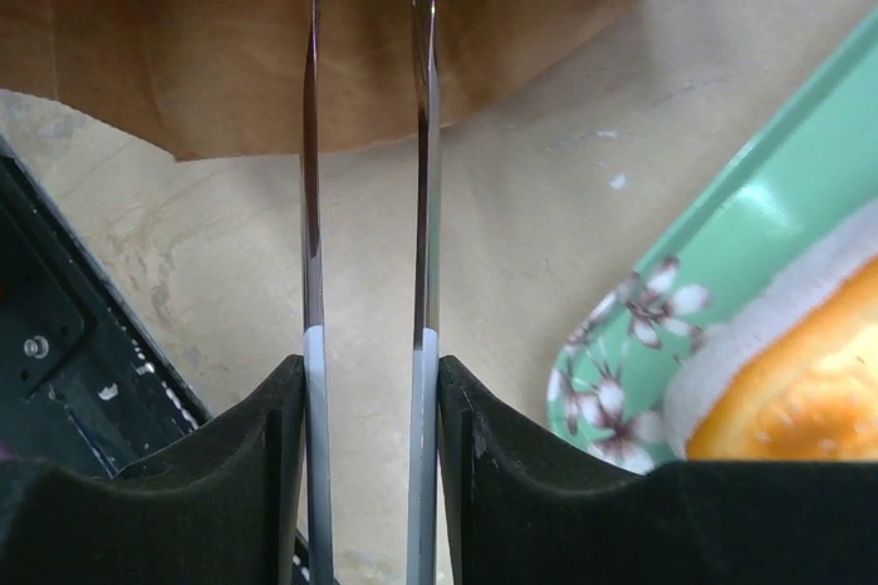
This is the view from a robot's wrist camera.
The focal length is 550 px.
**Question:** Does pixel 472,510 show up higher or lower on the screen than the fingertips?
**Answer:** lower

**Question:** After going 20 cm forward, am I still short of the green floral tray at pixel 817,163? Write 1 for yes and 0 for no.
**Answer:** 0

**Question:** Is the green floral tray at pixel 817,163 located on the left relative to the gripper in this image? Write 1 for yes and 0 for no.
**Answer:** 0

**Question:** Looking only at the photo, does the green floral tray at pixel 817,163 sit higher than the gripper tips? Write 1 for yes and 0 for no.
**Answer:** 1

